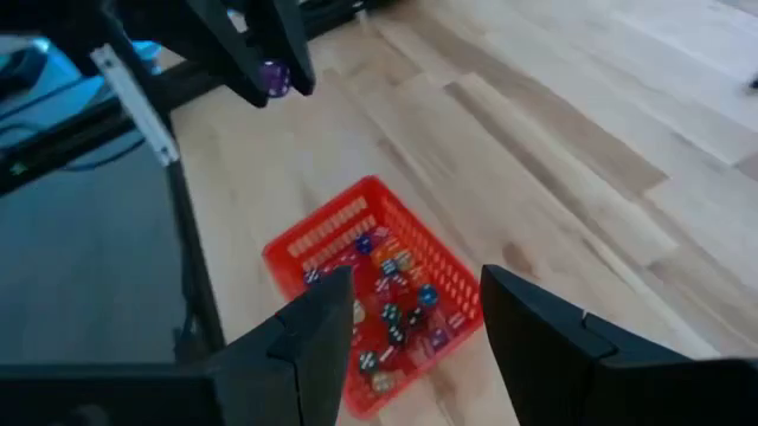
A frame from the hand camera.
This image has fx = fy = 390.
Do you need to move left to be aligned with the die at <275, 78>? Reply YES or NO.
YES
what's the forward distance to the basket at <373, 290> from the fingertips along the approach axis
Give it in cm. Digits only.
18.4
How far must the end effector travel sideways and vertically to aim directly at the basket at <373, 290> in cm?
left by 2.3 and down by 11.9
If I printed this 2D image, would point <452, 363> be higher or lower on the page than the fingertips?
lower
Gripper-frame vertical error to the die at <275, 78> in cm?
up by 5.2
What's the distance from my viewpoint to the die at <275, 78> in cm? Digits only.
16.5
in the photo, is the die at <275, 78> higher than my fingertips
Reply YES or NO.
YES
